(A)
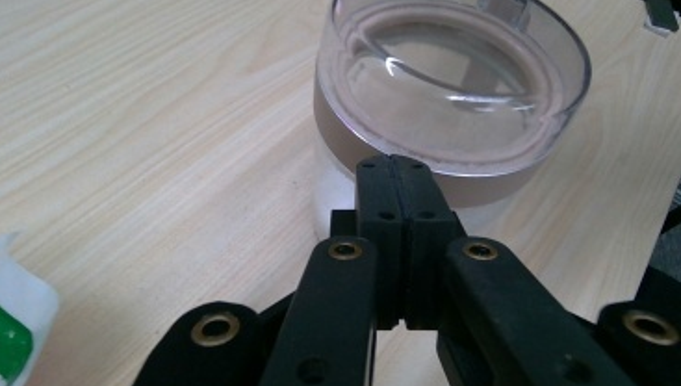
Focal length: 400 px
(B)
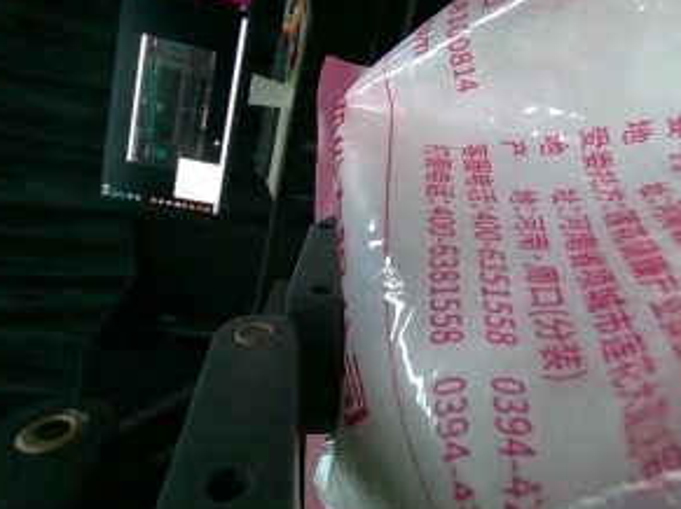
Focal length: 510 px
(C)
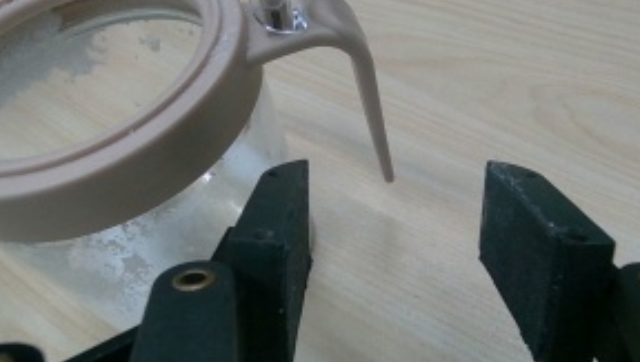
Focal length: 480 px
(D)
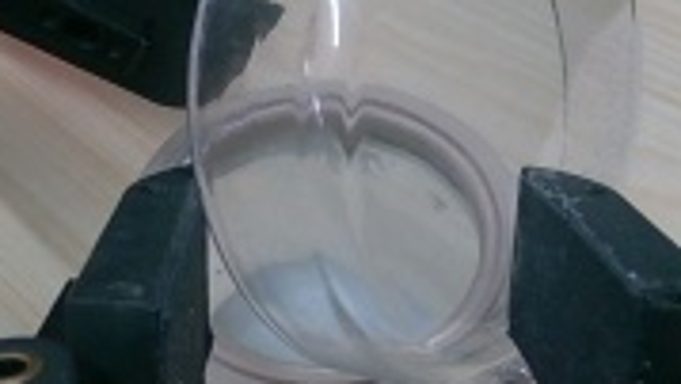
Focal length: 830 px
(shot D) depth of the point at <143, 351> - 6.7 centimeters
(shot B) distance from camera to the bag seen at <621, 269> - 8.5 centimeters
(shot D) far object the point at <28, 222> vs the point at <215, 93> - the point at <28, 222>
